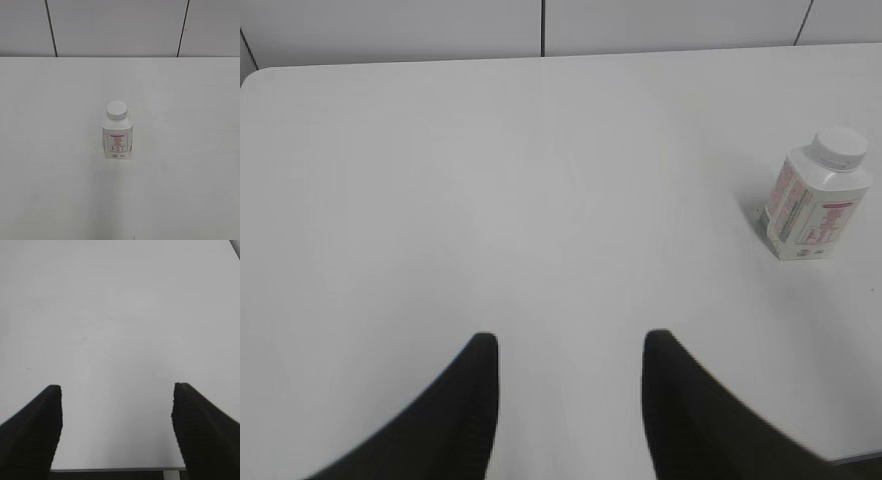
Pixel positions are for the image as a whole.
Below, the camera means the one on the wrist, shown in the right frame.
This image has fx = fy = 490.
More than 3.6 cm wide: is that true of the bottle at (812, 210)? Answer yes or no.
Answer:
yes
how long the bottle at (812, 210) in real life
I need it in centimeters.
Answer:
approx. 11.5 cm
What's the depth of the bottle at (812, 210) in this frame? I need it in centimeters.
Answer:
approx. 36.9 cm
